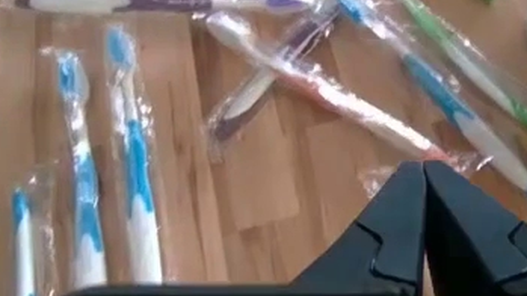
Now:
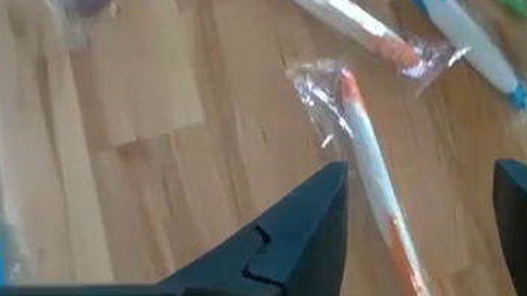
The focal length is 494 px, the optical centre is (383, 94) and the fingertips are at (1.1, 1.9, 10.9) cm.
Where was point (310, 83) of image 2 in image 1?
[375, 185]
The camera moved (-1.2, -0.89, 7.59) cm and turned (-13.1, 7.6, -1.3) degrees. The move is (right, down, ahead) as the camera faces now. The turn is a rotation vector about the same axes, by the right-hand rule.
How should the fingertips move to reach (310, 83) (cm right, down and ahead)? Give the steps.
In image 1: (375, 185)
Lens distortion: small
Without the rotation = (375, 185) rotated by (13.1, -7.6, 1.3) degrees = (309, 70)
Shift in y = 70 − 83 = -13 px
Pixels from centre = 70 − 94 = -24 px
Depth = (focal length × move down − pixels from centre × move ahead) / shift = (494 × (-0.89) − (-24) × 7.59) / (-13) = (-439.66 − (-182.16)) / (-13) = -257.5 / (-13) = 19.8 cm
Right of the camera = (x − centre x) × depth / focal length = (310 − 383) × 19.8 / 494 = -2.9 cm
Down from the camera = (y − centre y) × depth / focal length = (83 − 94) × 19.8 / 494 = -0.4 cm
From the fingertips = (right, down, depth) − fingertips = (-2.9, -0.4, 19.8) − (1.1, 1.9, 10.9) = (-4.0, -2.3, 8.9) cm
Between the fingers? no
